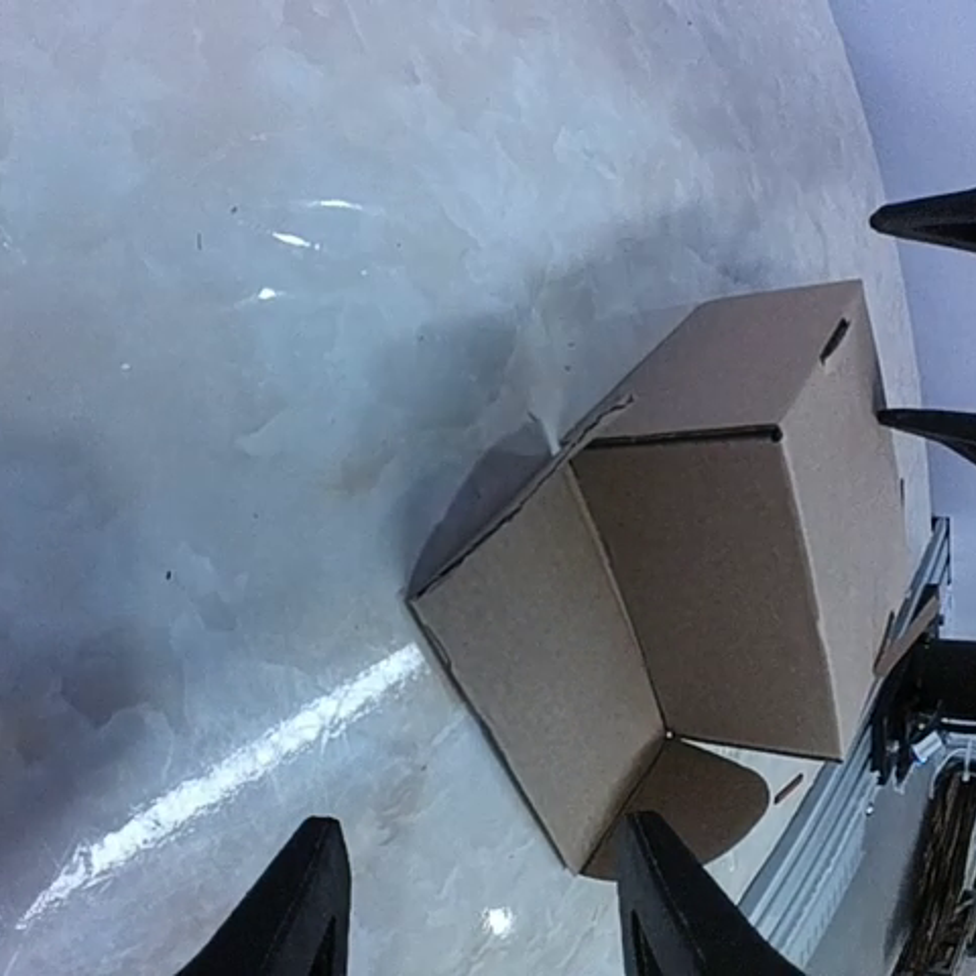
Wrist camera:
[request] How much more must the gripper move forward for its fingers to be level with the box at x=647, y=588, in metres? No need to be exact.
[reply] 0.10 metres
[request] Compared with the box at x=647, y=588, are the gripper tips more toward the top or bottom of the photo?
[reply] Bottom
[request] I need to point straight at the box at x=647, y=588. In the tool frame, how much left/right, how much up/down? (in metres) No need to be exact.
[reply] Right by 0.05 metres; down by 0.02 metres
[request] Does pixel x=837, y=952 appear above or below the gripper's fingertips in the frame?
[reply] Below
